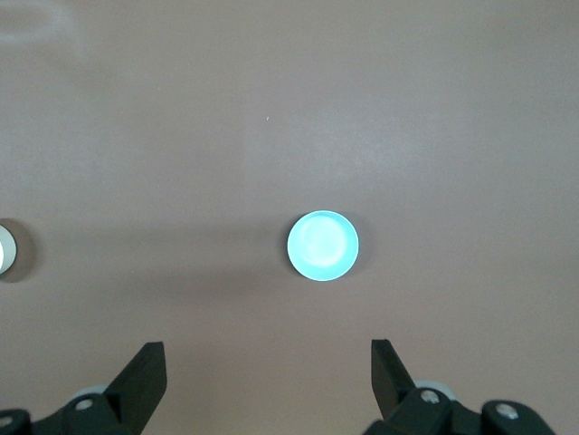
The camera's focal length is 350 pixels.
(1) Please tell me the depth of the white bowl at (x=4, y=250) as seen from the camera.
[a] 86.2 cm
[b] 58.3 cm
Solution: b
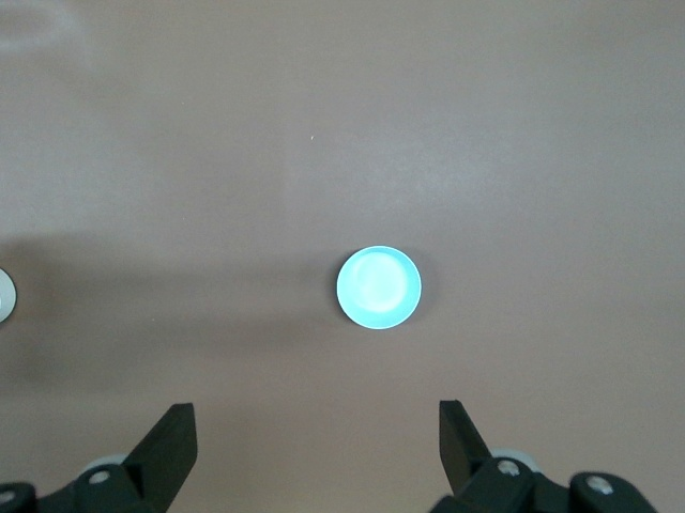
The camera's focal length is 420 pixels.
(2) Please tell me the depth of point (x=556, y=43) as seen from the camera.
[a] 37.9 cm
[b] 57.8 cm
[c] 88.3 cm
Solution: b
